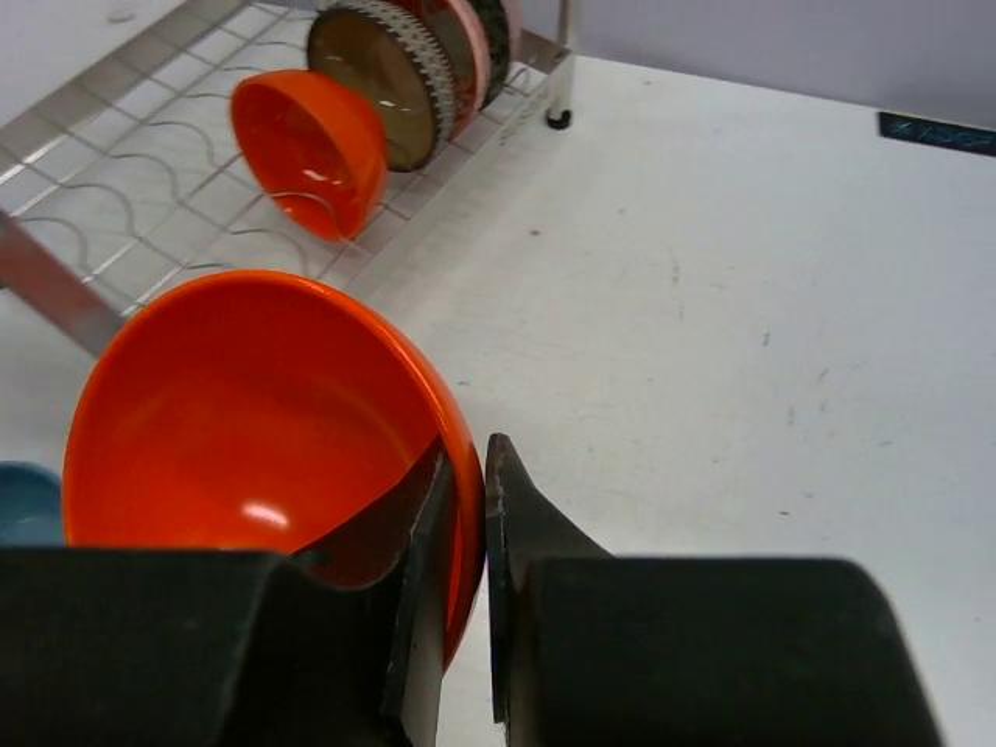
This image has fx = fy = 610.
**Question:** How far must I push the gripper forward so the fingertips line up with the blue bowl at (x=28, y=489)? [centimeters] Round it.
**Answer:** 9

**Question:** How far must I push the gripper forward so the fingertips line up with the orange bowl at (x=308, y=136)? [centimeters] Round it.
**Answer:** 30

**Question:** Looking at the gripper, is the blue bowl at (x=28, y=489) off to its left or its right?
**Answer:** left

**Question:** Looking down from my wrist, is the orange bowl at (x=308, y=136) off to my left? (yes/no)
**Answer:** Yes.

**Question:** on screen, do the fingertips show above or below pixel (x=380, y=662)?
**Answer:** Above.

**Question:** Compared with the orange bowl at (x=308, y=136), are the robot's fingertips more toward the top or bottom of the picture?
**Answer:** Bottom.

